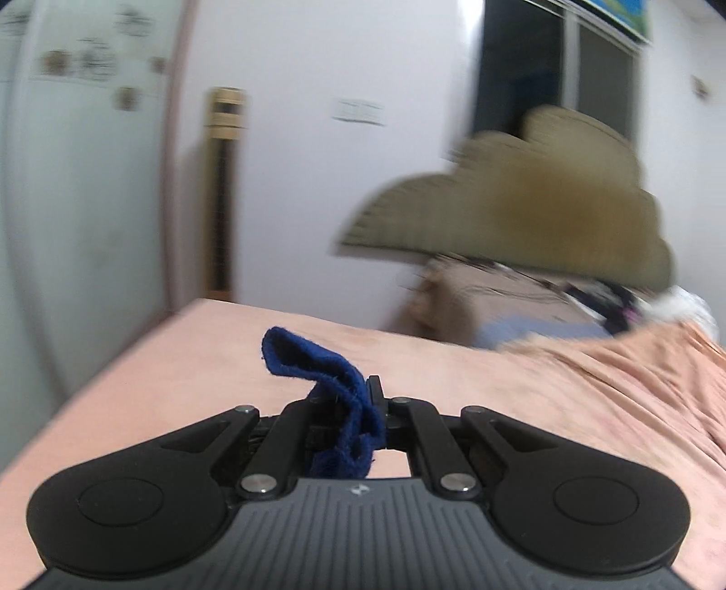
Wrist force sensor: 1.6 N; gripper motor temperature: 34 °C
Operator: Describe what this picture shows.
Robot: A black gripper holds a dark blue cloth over a bed with a pale pink sheet, in a white-walled room with a window and an olive-coloured scalloped headboard in the background.
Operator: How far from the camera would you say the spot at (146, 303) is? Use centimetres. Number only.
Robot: 115.8
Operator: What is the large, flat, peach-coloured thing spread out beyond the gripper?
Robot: A bed sheet
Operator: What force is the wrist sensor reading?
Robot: The wrist force sensor reads 1.6 N.
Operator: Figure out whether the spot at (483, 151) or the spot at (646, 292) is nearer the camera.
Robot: spot at (483, 151)
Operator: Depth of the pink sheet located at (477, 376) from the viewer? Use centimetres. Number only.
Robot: 54.7
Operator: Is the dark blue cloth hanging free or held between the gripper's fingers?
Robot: It is held between the gripper's fingers.
